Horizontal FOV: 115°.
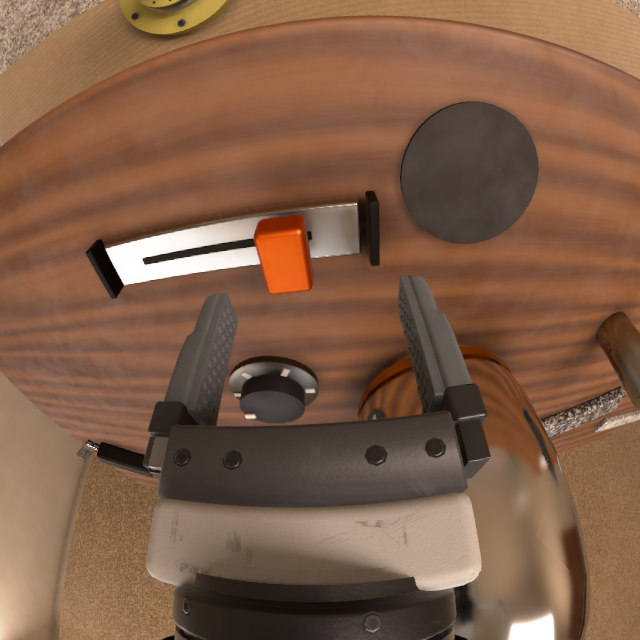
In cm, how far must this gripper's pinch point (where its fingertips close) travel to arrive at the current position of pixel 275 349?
25.0

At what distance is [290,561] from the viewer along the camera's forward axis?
0.155 ft

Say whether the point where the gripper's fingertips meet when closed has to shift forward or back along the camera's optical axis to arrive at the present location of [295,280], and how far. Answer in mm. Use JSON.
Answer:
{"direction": "forward", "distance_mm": 104}

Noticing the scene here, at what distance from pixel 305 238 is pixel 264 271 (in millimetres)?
39

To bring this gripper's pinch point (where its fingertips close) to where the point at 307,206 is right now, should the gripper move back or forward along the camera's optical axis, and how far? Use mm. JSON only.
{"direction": "forward", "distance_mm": 108}

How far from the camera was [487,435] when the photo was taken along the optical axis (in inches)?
9.66

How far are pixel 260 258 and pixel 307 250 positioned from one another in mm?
34

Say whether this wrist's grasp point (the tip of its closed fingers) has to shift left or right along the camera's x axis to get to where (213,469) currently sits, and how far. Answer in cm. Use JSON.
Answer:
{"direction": "left", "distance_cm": 2.1}

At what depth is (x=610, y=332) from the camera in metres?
0.332

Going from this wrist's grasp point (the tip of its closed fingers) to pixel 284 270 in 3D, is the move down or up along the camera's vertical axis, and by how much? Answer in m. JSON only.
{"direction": "up", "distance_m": 0.027}

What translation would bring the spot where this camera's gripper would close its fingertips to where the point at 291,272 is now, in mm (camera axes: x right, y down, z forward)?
(-18, -26, 99)

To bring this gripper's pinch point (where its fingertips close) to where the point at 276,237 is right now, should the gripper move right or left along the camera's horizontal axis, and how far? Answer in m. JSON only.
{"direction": "left", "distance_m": 0.027}

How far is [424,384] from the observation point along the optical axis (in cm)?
9.4

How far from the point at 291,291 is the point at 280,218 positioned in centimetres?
5.6

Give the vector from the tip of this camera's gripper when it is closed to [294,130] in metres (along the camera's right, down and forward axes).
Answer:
(-0.016, -0.130, 0.074)

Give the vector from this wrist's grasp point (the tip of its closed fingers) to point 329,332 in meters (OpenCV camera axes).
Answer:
(0.013, 0.022, 0.222)

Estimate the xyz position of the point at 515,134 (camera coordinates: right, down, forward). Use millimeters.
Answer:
(155, -148, 190)

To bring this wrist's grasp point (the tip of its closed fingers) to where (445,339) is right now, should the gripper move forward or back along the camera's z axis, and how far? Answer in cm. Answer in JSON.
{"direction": "back", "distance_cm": 3.5}

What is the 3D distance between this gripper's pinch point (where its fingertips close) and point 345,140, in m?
0.149

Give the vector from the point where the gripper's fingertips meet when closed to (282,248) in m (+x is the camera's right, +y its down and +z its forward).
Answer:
(-0.023, -0.041, 0.085)
